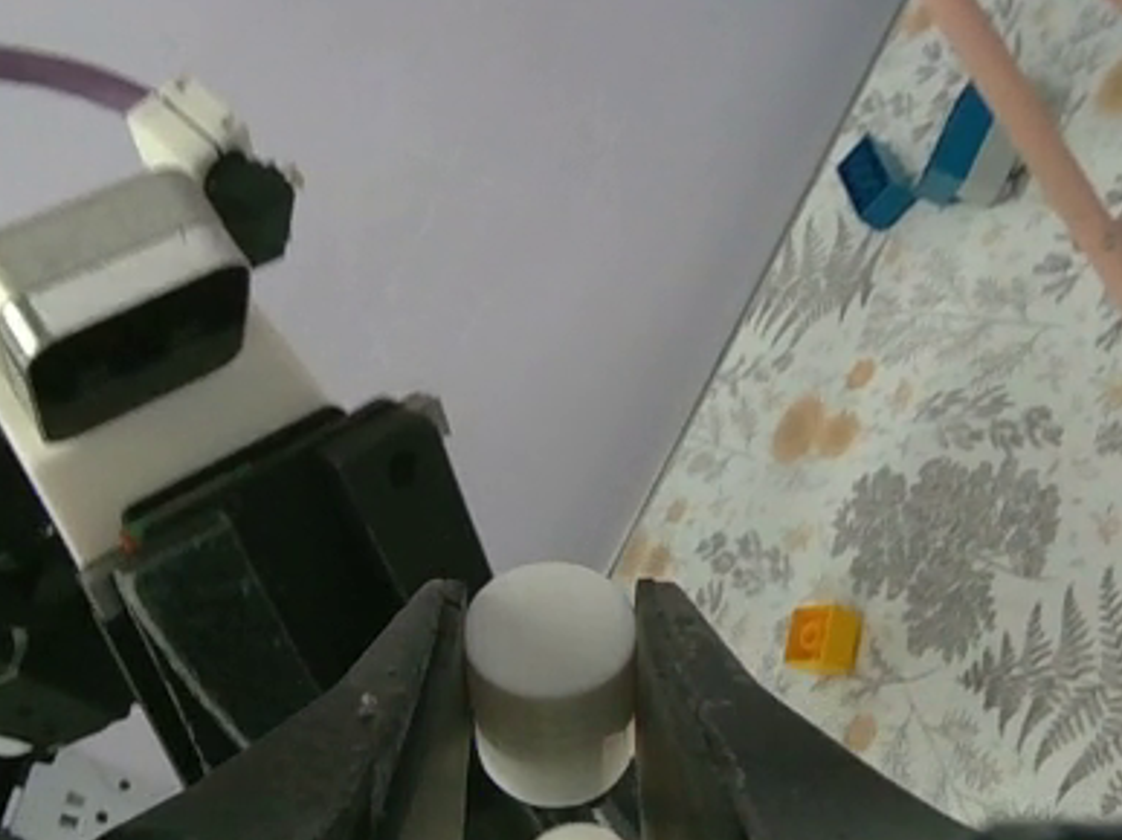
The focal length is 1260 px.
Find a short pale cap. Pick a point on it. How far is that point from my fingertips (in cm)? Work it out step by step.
Where the fingertips would meet: pixel (553, 594), depth: about 14.9 cm
Short pale cap: pixel (552, 687), depth: about 13.1 cm
Forward = object depth - fingertip depth = 13.1 - 14.9 = -1.8 cm
Right of the fingertips: about 0.0 cm
Down from the fingertips: about 0.8 cm
Distance = sqrt(forward^2 + right^2 + down^2) = sqrt((-1.8)^2 + 0.0^2 + 0.8^2) = 2.0 cm
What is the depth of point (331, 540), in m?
0.249
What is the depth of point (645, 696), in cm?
10.7
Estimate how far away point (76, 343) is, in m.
0.206
